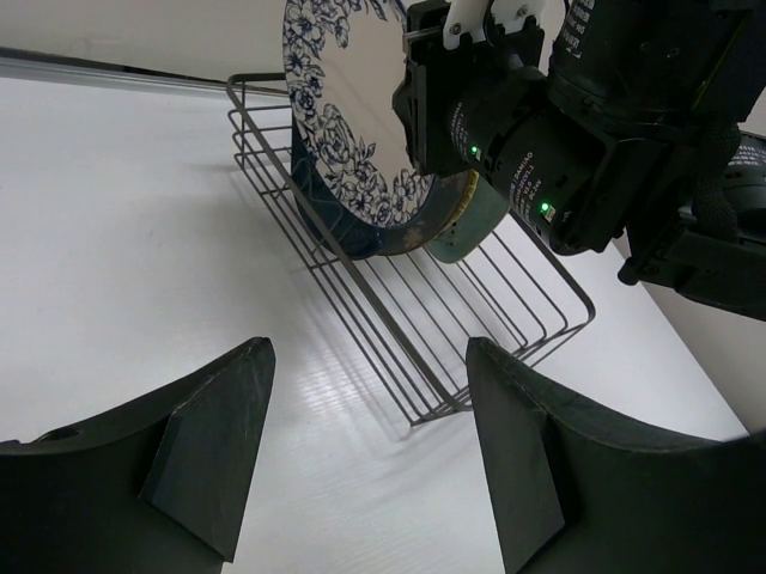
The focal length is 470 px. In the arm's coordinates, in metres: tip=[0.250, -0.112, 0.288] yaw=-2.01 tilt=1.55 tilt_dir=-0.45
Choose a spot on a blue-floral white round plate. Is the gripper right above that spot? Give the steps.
Blue-floral white round plate: at (347, 108)
Going straight down, the gripper lands at: (231, 520)
Error right in the image ≈ 0.014 m
Error up in the image ≈ 0.295 m
Image right, in the arm's axes = (cos(yaw), sin(yaw)) = (cos(-2.01), sin(-2.01)) = (-0.425, -0.905)
Image up, in the arm's axes = (-sin(yaw), cos(yaw)) = (0.905, -0.425)
Move = error right * image right + error up * image up = 0.014 * (-0.425, -0.905) + 0.295 * (0.905, -0.425) = (0.261, -0.138) m
New position = tip + move = (0.250, -0.112) + (0.261, -0.138) = (0.511, -0.250) m
Distance to move = sqrt(0.261^2 + (-0.138)^2) = 0.295 m
Lined up (within 0.02 m)? 0.295 >= 0.02, so no
